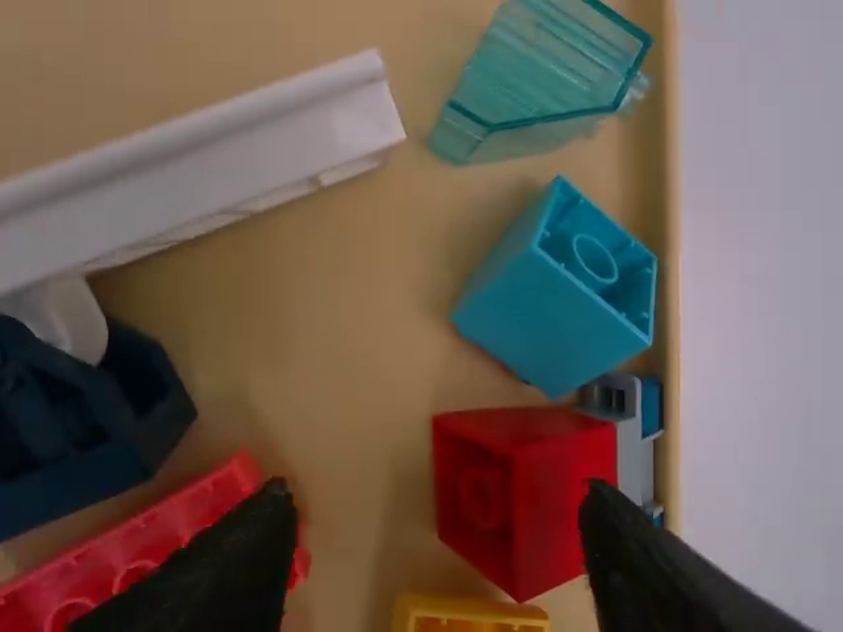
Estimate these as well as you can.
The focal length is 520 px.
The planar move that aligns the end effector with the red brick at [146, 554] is 6.4 cm to the left and 2.4 cm down.
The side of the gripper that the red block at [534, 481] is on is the right.
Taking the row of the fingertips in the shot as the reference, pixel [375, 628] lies below it.
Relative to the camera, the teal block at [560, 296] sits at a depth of 10.2 cm.
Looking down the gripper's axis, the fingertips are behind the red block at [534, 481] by 0.9 cm.
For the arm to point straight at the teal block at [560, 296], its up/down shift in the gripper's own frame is 3.2 cm up.
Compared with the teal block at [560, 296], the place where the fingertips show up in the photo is lower.
